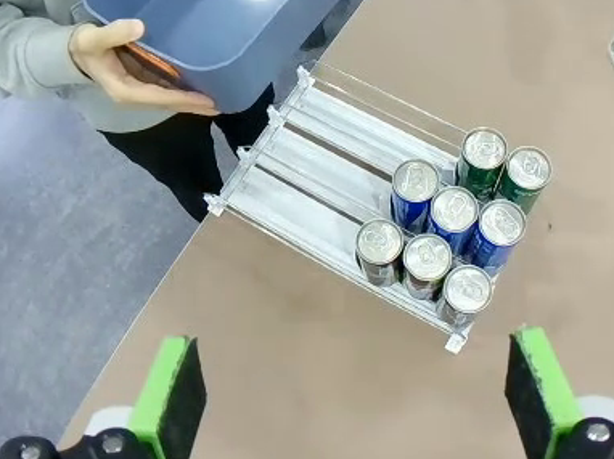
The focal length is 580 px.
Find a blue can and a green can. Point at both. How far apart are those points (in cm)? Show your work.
Blue can: at (415, 178), depth: about 62.4 cm
Green can: at (526, 170), depth: about 61.7 cm
Offset across the image: about 12.3 cm
Depth offset = 62.4 - 61.7 = 0.7 cm
Distance = sqrt(offset across the image^2 + depth offset^2) = sqrt(12.3^2 + 0.7^2) = 12.3 cm
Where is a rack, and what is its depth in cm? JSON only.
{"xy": [312, 178], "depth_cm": 77.7}
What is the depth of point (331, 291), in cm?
71.8
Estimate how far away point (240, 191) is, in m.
0.78
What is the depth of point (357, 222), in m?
0.75
